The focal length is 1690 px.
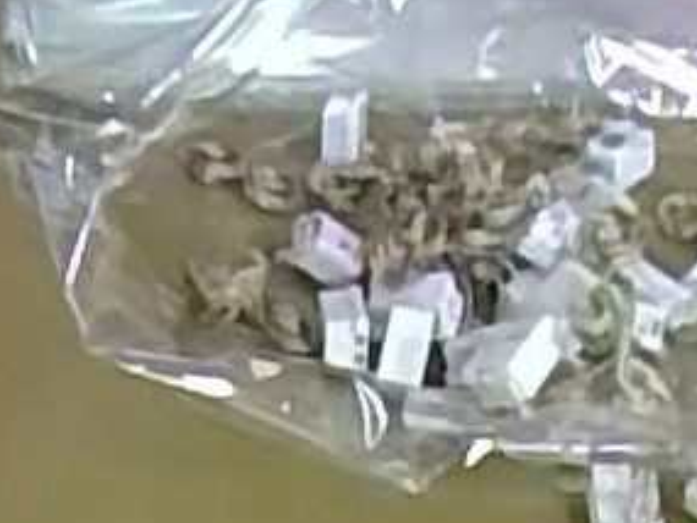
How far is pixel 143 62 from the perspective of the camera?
660mm

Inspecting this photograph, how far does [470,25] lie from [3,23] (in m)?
0.173

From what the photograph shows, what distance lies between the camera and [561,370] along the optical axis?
490mm

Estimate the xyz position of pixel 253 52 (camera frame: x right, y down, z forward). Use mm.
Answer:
(-37, -80, 646)

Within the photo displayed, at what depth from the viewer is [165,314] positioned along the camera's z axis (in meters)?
0.517

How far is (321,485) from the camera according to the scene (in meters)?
0.463

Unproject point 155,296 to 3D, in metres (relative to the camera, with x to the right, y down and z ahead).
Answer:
(-0.059, 0.011, 0.515)

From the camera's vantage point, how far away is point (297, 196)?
0.583m

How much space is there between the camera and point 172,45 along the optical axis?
0.657 metres

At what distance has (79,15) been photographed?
653 mm

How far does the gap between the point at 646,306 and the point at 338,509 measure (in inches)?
4.92

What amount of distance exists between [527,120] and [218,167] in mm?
117

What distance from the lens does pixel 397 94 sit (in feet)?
2.054

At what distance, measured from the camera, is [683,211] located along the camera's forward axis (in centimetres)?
61.5

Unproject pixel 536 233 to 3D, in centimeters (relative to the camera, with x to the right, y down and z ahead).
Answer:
(5.8, -0.9, 53.5)
